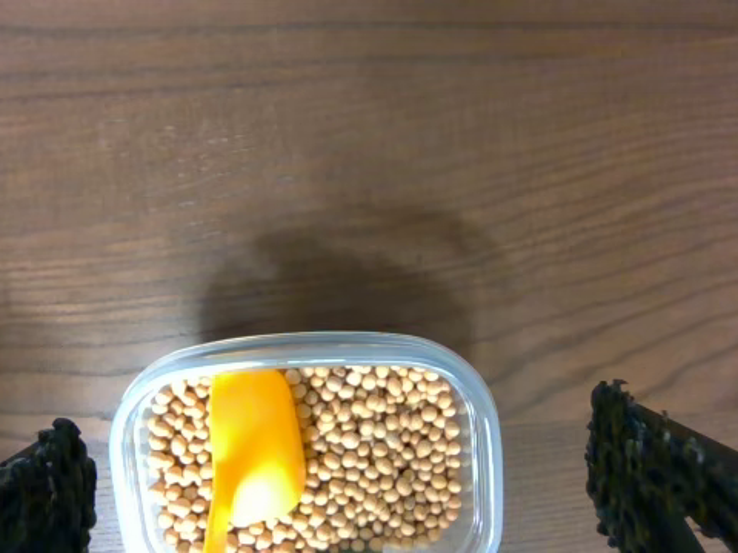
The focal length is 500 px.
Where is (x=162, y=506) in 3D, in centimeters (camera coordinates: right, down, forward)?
(-9.1, 10.1, 21.1)

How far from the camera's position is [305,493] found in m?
0.22

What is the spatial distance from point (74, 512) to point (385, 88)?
0.23m

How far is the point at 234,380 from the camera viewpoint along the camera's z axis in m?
0.20

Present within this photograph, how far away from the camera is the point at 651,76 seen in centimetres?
26.0

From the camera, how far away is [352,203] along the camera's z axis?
10.23 inches

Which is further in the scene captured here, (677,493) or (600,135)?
(600,135)

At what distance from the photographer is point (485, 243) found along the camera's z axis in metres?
0.27

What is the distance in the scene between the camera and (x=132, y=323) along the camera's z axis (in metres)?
0.26

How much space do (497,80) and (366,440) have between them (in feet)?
0.61

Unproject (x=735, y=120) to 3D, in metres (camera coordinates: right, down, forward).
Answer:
(0.182, -0.078, 0.266)

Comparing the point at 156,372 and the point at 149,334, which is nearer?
the point at 156,372

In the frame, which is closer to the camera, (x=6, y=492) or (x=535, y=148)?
(x=6, y=492)

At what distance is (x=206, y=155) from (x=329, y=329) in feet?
0.37

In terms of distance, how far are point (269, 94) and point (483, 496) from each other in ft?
0.69

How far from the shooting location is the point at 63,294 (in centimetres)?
25.7

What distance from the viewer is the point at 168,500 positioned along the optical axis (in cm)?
21.1

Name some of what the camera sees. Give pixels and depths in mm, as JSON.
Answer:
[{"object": "tub", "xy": [480, 415], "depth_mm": 204}, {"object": "beans", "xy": [371, 452], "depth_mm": 225}, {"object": "bright yellow scoop", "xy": [252, 446], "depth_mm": 190}]
